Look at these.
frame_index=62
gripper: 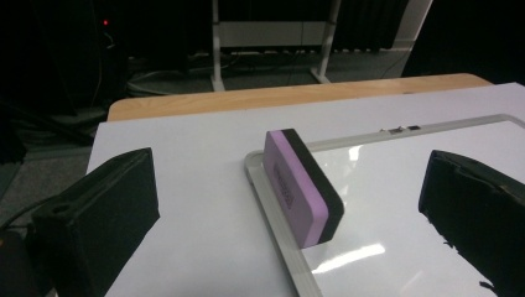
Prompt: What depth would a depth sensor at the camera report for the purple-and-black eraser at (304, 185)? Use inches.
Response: around 8.4 in

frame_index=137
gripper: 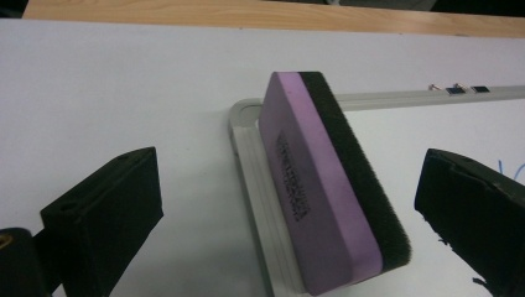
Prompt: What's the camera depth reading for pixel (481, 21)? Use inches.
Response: around 17.4 in

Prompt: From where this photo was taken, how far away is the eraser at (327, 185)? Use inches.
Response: around 4.4 in

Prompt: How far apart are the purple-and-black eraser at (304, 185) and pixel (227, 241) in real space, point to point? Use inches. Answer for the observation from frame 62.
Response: around 3.4 in

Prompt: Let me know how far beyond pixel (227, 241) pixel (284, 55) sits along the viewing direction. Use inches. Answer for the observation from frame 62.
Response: around 81.8 in

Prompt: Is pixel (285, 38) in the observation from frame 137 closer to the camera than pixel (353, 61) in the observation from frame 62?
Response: yep

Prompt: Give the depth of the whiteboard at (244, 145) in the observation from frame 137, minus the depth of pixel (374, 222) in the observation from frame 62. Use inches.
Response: -3.1 in

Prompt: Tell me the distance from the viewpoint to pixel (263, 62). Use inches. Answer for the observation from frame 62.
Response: around 85.3 in

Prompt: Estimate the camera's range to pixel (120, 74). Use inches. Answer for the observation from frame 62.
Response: around 60.7 in

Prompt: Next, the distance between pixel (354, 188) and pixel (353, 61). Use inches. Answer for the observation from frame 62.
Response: around 93.2 in

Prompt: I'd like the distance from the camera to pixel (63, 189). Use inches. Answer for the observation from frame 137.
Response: around 5.8 in

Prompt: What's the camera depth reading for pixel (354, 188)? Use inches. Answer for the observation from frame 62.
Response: around 11.2 in

